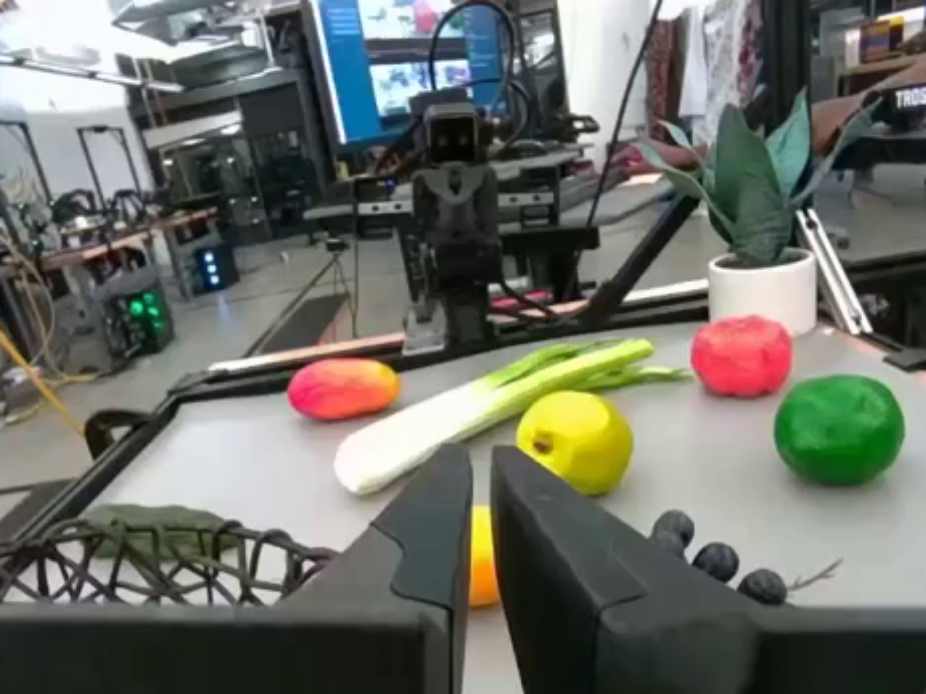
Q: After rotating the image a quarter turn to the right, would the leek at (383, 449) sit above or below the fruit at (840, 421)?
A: above
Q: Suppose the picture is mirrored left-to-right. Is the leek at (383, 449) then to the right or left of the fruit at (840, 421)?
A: right
